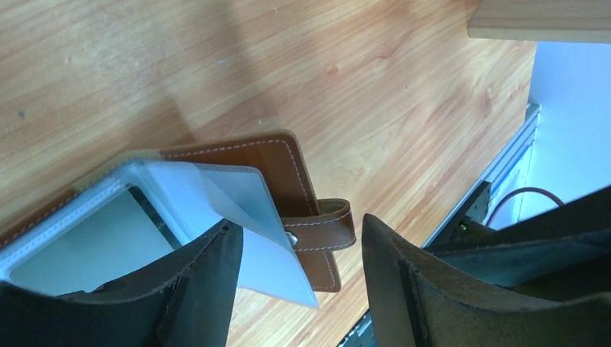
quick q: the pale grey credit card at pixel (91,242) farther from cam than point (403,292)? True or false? true
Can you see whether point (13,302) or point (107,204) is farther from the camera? point (107,204)
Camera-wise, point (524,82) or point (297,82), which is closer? point (297,82)
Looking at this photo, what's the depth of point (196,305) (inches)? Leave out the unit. 3.2
